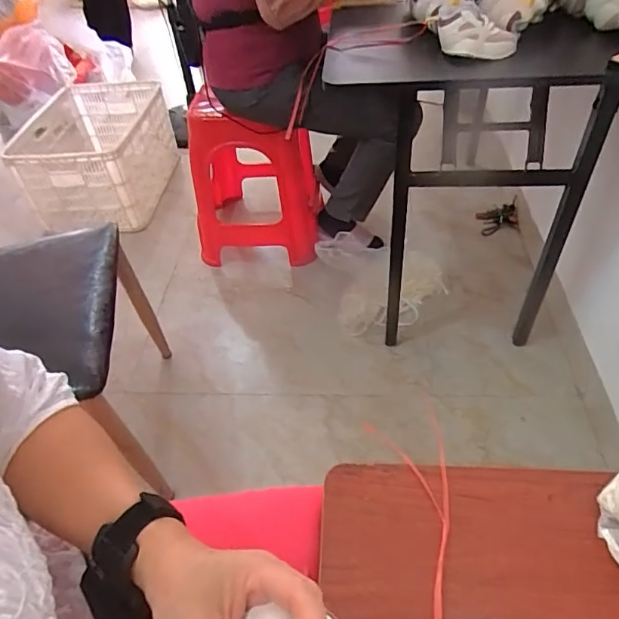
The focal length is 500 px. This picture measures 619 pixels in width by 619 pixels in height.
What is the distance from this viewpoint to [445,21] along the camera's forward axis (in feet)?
2.715

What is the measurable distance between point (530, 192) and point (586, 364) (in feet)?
2.357

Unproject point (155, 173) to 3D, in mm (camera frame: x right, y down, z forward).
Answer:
(-652, -575, 2101)

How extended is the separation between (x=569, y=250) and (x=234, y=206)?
121.7 centimetres

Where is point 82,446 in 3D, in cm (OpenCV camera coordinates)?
(-17.6, 10.6, 38.6)

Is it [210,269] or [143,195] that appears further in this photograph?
[143,195]

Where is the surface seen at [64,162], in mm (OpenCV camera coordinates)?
(-836, -501, 1698)

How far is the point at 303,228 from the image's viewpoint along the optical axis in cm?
160.9

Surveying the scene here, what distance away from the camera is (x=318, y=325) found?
144.8 cm

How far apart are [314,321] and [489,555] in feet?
3.313

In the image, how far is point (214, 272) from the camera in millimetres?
1675

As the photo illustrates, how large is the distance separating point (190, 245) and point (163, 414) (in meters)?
0.702

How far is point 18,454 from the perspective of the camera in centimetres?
37.2

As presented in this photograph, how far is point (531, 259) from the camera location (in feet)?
5.303

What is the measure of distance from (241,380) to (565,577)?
37.61 inches

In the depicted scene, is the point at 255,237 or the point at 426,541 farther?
the point at 255,237

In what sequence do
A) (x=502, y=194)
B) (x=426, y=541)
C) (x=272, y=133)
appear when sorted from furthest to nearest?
(x=502, y=194), (x=272, y=133), (x=426, y=541)

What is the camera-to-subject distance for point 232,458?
117.5cm

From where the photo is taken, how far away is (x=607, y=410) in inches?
48.21

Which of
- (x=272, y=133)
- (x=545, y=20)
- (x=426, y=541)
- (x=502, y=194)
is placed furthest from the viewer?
(x=502, y=194)

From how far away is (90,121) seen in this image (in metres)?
2.221

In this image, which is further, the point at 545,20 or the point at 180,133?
the point at 180,133

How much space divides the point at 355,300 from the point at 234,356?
386mm
